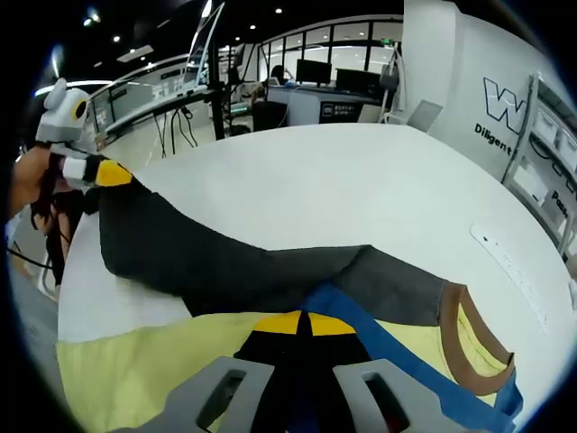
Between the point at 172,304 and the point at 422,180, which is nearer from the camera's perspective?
the point at 172,304

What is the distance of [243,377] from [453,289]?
178 millimetres

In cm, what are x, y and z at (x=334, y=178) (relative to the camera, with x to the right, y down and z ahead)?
(5.0, -6.6, 25.8)

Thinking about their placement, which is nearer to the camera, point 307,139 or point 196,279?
point 196,279

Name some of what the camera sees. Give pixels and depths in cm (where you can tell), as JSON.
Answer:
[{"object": "broad white table", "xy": [361, 189], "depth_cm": 24.1}, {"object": "brown collar band", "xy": [451, 327]}]

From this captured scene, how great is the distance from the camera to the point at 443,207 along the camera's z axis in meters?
0.229

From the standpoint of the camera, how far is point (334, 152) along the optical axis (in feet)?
1.072

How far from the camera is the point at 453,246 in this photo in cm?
17.3

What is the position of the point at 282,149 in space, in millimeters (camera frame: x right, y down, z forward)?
(-29, -139, 326)

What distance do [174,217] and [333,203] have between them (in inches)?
6.74

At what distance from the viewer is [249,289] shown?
124 millimetres

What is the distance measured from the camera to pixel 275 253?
6.01 inches

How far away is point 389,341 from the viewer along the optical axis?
3.97 inches

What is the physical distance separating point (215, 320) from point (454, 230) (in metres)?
0.286

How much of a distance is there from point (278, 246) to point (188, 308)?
0.093m

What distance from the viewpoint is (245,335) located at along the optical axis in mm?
102

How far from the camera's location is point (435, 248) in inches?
6.74

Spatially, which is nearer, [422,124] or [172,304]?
[172,304]
